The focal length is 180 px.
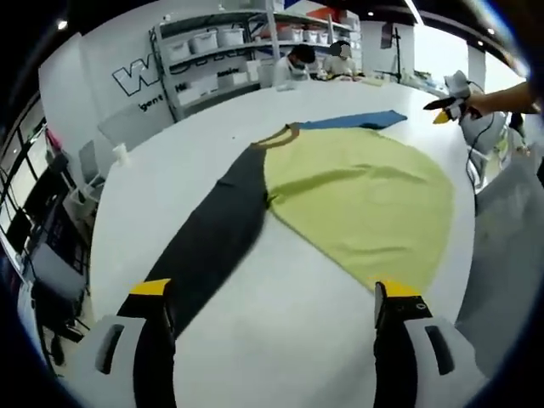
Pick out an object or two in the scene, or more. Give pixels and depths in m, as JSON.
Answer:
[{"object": "white table", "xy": [280, 331], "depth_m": 0.143}, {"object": "black sleeve", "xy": [212, 234], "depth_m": 0.237}, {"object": "garment", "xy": [357, 200], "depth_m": 0.243}]

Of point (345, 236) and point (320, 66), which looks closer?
point (345, 236)

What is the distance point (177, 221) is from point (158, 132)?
1.14 meters

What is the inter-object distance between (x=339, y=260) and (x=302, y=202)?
0.326 ft

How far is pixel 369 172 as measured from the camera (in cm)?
28.2

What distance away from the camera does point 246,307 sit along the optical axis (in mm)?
165

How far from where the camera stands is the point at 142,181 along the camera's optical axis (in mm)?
401

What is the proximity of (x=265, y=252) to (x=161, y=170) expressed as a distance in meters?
0.39

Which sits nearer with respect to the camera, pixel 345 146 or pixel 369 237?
pixel 369 237

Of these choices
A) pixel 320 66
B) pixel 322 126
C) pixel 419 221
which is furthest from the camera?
pixel 320 66

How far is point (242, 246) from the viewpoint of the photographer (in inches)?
8.44

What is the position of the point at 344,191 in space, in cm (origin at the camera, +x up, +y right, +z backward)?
(1.8, 10.4, -25.9)

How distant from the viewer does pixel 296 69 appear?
1.39m

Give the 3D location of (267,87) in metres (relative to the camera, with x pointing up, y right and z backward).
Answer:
(1.236, -0.089, -1.634)

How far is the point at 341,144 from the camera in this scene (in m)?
0.36

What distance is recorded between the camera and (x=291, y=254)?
0.668 ft

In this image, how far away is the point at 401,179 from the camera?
0.26 meters

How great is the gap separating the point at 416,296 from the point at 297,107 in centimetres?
67.5
